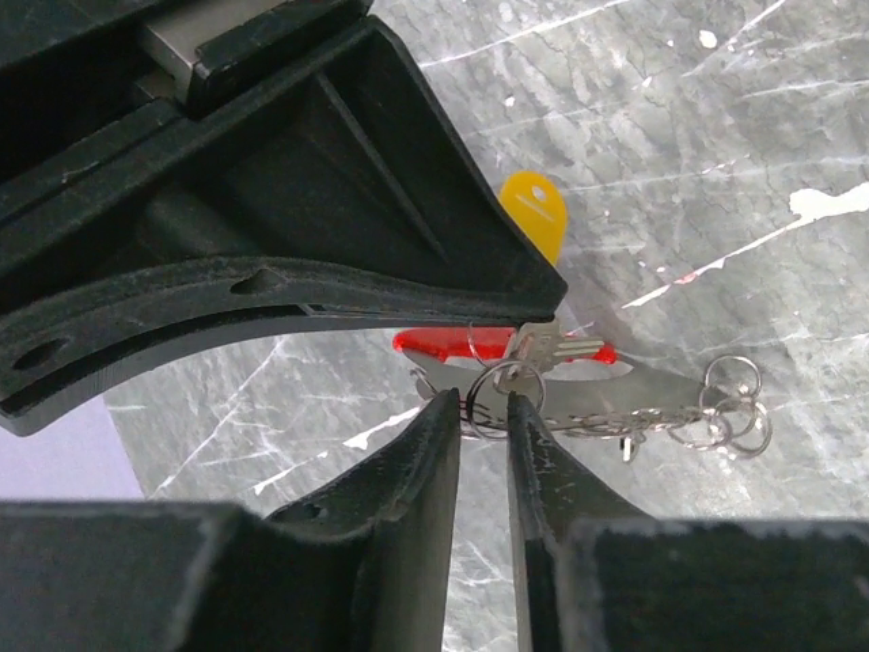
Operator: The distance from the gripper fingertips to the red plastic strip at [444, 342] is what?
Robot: 4.5 cm
